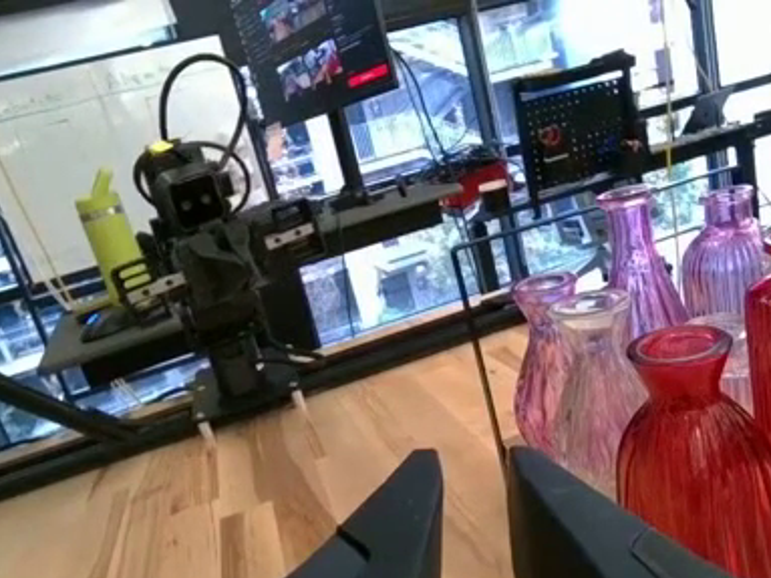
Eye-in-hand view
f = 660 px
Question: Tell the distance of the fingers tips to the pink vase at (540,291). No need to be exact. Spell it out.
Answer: Two hundred fifty-four millimetres.

